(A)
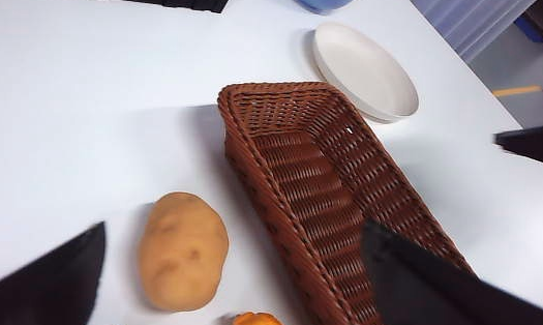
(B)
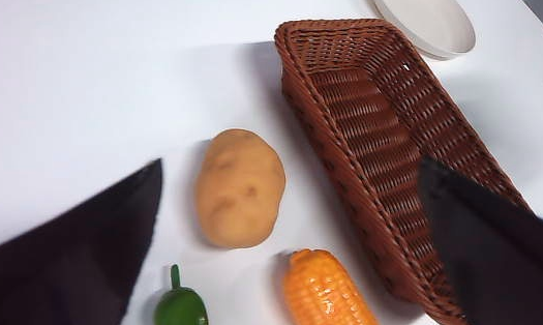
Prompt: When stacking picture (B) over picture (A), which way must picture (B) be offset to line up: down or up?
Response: Down.

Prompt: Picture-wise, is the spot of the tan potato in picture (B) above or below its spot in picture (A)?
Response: Above.

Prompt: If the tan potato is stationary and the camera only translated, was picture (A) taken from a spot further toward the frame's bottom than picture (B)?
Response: No.

